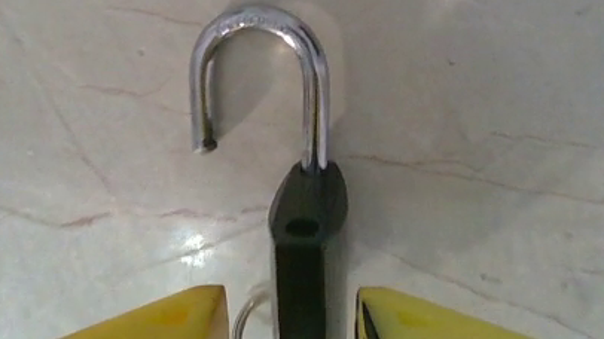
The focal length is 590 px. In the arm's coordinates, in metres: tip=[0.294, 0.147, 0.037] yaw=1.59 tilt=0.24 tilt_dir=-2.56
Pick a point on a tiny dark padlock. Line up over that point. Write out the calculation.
Tiny dark padlock: at (310, 280)
Going straight down, the gripper lands at: (291, 317)
Gap right in the image: about 0.003 m
Gap up in the image: about 0.009 m
Image right, in the arm's axes = (cos(yaw), sin(yaw)) = (cos(1.59), sin(1.59)) = (-0.019, 1.000)
Image up, in the arm's axes = (-sin(yaw), cos(yaw)) = (-1.000, -0.019)
Move = gap right * image right + gap up * image up = 0.003 * (-0.019, 1.000) + 0.009 * (-1.000, -0.019) = (-0.009, 0.003) m
New position = tip + move = (0.294, 0.147) + (-0.009, 0.003) = (0.285, 0.150) m
Length of the move = sqrt((-0.009)^2 + 0.003^2) = 0.009 m
Lined up before moving (within 0.02 m)? 0.009 < 0.02, so yes
